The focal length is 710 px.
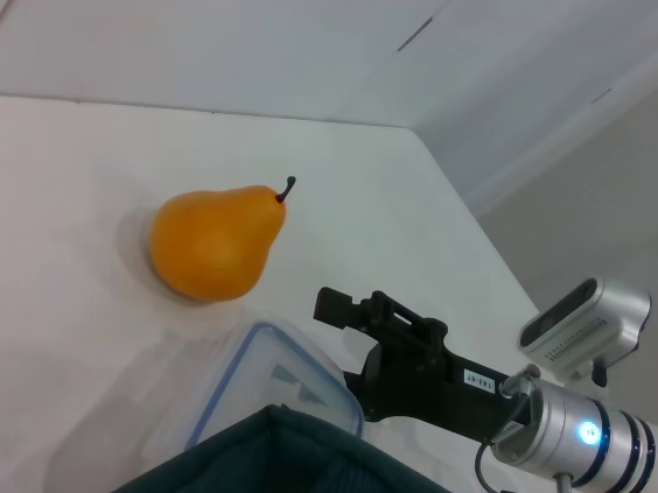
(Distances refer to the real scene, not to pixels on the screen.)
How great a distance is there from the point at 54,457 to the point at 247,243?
0.513 ft

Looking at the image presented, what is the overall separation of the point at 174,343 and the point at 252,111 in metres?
0.264

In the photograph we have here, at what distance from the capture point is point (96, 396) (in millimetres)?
363

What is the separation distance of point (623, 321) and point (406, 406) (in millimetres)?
138

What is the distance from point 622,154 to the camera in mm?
1503

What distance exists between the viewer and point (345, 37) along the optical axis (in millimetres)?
585

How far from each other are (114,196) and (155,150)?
2.60 inches

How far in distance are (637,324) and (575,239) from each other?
3.907ft

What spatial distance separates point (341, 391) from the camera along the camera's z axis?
47.5 cm

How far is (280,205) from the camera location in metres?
0.429

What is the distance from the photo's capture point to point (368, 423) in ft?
1.657

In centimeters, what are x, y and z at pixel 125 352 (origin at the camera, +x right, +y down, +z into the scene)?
(-11.1, 5.8, 39.1)

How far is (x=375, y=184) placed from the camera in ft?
2.355

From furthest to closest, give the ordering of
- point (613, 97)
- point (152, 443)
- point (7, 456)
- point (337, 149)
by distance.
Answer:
point (613, 97) → point (337, 149) → point (152, 443) → point (7, 456)

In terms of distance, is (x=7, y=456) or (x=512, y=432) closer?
(x=7, y=456)

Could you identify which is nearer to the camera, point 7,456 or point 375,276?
point 7,456

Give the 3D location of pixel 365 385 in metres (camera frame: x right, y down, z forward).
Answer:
(0.023, 0.088, 0.450)

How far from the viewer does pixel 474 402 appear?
1.376 ft

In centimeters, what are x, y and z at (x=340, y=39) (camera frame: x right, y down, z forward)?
(0.9, -16.9, 58.2)

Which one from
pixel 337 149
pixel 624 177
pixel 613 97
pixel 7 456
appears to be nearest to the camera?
pixel 7 456

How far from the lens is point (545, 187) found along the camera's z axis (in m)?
1.587

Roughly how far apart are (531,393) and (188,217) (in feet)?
0.739

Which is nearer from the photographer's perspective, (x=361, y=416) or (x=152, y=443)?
(x=152, y=443)
